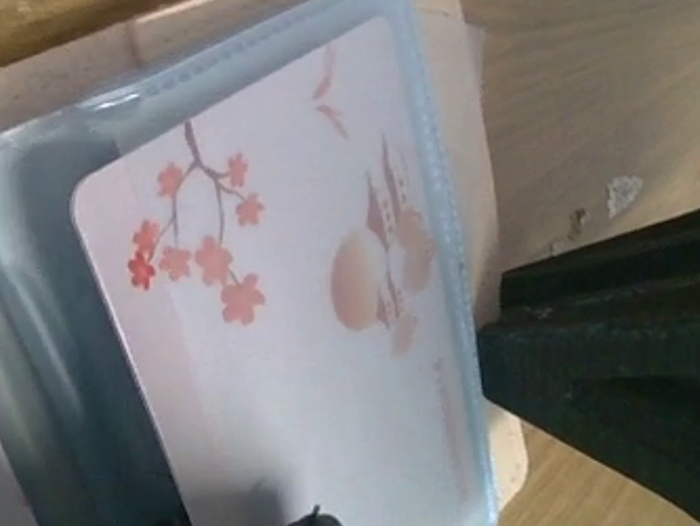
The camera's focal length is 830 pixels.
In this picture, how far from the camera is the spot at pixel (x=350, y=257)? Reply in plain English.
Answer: It's 0.102 metres away.
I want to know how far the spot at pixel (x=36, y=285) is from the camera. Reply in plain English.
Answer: 0.073 metres from the camera.
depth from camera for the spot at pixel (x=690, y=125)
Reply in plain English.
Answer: It's roughly 0.224 metres from the lens.
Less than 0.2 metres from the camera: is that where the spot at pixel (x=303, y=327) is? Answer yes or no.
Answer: yes
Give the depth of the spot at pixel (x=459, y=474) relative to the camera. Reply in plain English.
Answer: Approximately 0.133 metres.
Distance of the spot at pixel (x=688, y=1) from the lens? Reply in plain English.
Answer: Close to 0.216 metres.
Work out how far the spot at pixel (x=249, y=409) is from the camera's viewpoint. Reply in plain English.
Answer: 0.089 metres or so.
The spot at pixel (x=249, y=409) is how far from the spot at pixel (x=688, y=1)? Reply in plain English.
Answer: Straight line: 0.177 metres.
